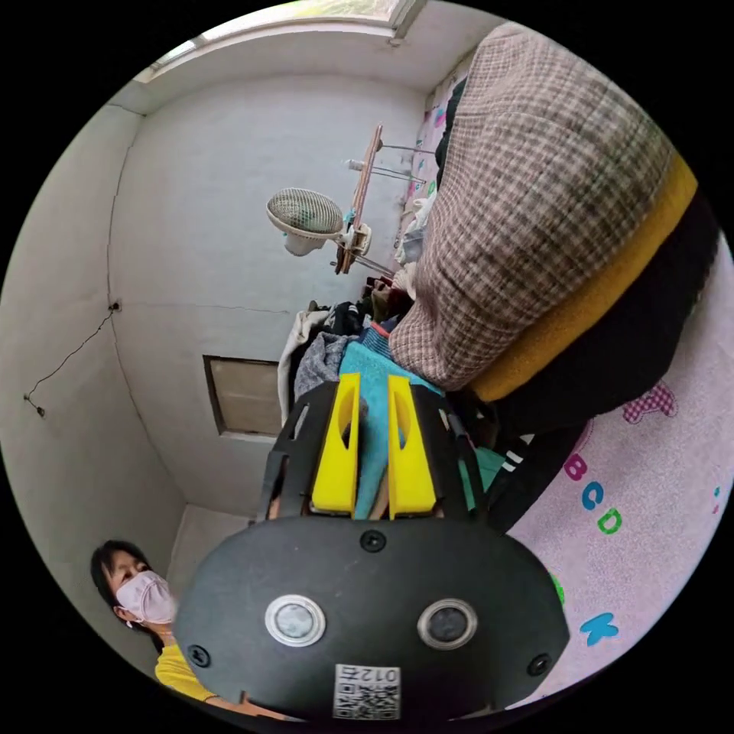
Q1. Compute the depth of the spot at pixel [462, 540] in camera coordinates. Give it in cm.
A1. Estimated at 4.2 centimeters.

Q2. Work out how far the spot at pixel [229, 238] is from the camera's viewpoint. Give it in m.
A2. The depth is 1.425 meters.

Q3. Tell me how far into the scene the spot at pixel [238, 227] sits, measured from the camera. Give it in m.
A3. Looks like 1.398 meters.

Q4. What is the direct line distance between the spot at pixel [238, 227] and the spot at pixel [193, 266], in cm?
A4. Roughly 55.9 centimeters.

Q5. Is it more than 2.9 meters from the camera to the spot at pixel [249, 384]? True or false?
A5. False

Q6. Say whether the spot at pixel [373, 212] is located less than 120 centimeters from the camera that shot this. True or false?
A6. False

